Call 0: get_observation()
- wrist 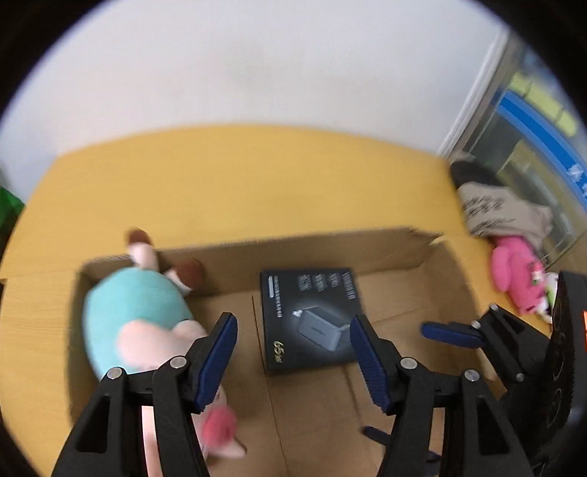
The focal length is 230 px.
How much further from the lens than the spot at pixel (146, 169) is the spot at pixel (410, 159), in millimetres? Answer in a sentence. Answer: Taking the spot at pixel (146, 169) as the reference, the spot at pixel (410, 159) is farther away by 256 millimeters.
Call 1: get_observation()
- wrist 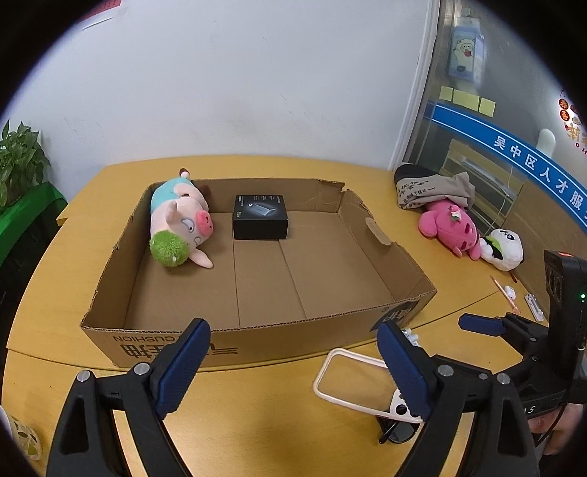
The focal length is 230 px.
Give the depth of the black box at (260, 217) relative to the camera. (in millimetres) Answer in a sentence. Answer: The camera sees the black box at (260, 217) at a depth of 415 millimeters.
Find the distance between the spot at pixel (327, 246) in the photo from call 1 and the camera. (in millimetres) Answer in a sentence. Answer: The distance between the camera and the spot at pixel (327, 246) in the photo from call 1 comes out to 454 millimeters.
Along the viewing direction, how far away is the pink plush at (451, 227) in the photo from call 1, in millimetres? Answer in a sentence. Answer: Relative to the camera, the pink plush at (451, 227) in the photo from call 1 sits at a depth of 528 millimeters.
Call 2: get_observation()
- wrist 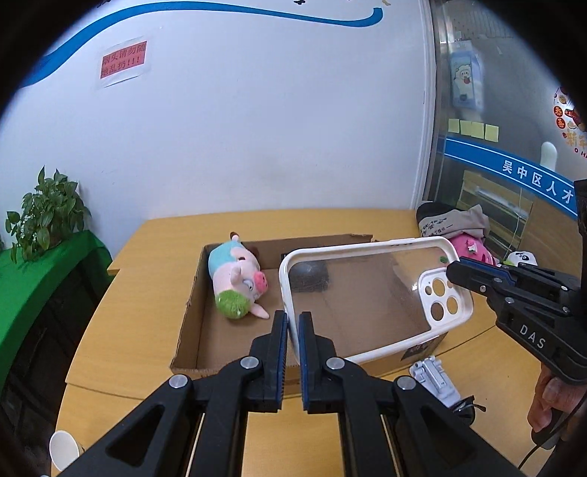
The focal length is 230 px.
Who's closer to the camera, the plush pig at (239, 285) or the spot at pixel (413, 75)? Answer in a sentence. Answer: Of the plush pig at (239, 285) and the spot at pixel (413, 75), the lower depth value goes to the plush pig at (239, 285).
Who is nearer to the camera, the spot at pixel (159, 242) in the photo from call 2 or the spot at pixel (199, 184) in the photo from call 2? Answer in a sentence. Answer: Between the spot at pixel (159, 242) in the photo from call 2 and the spot at pixel (199, 184) in the photo from call 2, the one more in the foreground is the spot at pixel (159, 242) in the photo from call 2.
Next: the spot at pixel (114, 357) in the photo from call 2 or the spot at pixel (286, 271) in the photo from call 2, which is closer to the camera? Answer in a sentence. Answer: The nearer to the camera, of the spot at pixel (114, 357) in the photo from call 2 and the spot at pixel (286, 271) in the photo from call 2, is the spot at pixel (286, 271) in the photo from call 2.
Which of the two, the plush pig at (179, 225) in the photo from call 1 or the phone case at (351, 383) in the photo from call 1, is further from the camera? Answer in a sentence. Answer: For the plush pig at (179, 225) in the photo from call 1 versus the phone case at (351, 383) in the photo from call 1, the deeper object is the plush pig.
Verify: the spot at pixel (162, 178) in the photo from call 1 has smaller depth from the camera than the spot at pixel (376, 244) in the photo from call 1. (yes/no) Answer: No
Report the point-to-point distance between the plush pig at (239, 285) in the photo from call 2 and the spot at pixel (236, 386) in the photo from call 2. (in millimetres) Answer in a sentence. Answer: The distance separating the plush pig at (239, 285) in the photo from call 2 and the spot at pixel (236, 386) in the photo from call 2 is roughly 343 millimeters.
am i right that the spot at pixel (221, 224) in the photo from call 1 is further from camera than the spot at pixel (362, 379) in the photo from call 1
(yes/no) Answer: Yes
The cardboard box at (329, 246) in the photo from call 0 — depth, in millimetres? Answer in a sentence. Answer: The camera is separated from the cardboard box at (329, 246) in the photo from call 0 by 243 millimeters.
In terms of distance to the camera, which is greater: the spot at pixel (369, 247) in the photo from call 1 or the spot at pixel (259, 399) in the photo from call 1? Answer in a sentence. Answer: From the camera's viewpoint, the farther of the spot at pixel (369, 247) in the photo from call 1 and the spot at pixel (259, 399) in the photo from call 1 is the spot at pixel (369, 247) in the photo from call 1.
